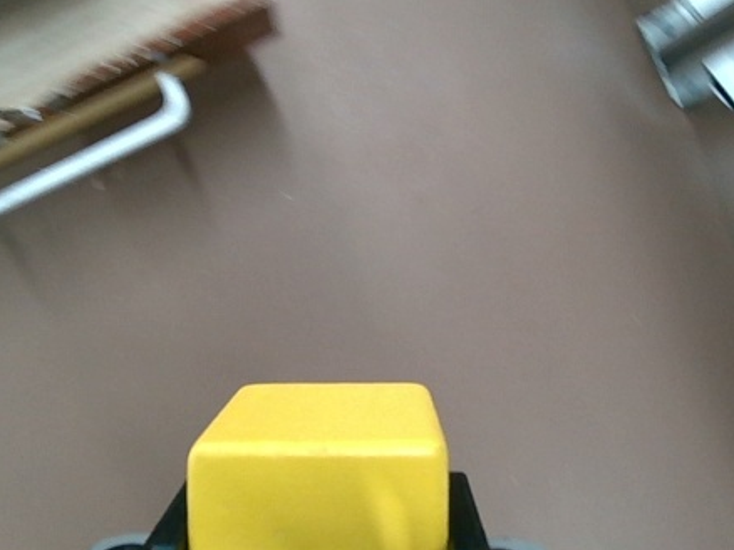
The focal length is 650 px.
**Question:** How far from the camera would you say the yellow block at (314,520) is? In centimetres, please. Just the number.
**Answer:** 12.7

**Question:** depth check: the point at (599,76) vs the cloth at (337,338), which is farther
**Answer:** No cloth in this image.

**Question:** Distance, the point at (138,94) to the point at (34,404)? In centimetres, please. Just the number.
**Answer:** 30.1

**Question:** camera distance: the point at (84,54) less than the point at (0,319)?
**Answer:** Yes.

